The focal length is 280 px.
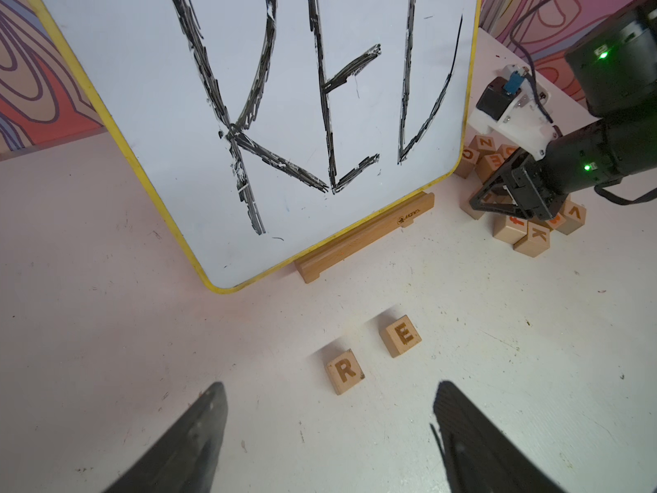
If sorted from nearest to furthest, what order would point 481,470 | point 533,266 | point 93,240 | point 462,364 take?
point 481,470 → point 462,364 → point 93,240 → point 533,266

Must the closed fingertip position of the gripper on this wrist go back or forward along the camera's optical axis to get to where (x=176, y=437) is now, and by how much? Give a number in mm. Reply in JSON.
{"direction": "back", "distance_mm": 26}

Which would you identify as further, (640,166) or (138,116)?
(640,166)

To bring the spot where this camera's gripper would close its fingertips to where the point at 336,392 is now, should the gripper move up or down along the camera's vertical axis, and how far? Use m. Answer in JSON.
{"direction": "down", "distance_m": 0.091}

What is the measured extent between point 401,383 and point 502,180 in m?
0.254

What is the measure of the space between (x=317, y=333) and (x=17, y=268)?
1.198 feet

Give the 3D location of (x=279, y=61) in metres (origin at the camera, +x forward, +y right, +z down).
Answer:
(0.209, -0.037, -0.132)

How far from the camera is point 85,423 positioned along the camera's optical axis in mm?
271

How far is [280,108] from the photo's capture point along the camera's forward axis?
225 mm

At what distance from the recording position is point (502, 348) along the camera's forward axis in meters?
0.330

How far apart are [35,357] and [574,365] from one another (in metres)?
0.600

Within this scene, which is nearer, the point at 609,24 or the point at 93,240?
the point at 609,24

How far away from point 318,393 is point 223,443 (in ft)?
0.326

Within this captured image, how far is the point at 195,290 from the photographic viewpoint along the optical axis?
0.336 meters

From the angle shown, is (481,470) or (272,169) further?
(272,169)

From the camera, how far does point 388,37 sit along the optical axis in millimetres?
244

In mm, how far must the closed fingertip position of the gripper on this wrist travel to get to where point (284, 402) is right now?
226

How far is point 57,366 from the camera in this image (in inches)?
11.43

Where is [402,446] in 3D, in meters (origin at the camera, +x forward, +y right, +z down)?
(0.280, 0.075, 0.190)

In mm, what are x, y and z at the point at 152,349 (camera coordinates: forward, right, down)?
(304, -191, 105)

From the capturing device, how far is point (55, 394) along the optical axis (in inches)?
11.01

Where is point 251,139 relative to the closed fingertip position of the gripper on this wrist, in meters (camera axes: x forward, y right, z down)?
(0.129, -0.064, -0.131)

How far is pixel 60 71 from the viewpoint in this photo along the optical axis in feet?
1.278

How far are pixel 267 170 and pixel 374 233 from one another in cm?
15.2

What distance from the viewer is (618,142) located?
0.239 meters

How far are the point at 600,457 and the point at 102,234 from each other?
2.040 feet

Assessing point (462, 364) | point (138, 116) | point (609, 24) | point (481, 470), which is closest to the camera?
point (481, 470)
